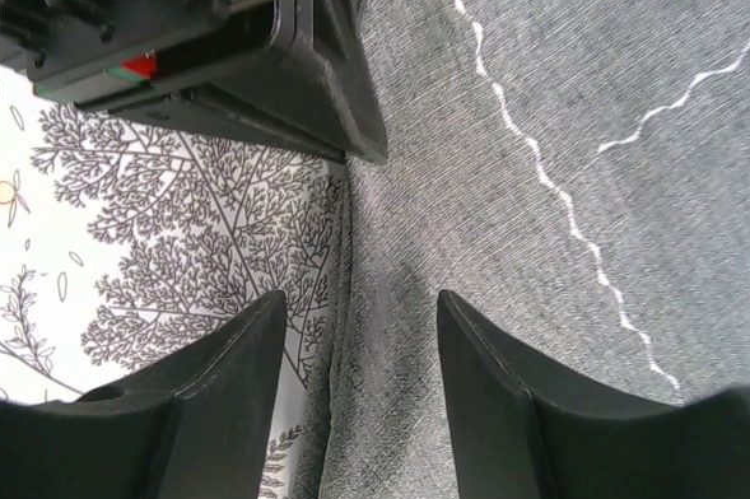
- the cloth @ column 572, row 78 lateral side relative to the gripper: Right.
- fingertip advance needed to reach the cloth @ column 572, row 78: 8.0 centimeters.
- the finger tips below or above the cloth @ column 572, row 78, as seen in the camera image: Below.
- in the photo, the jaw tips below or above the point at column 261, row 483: Above.
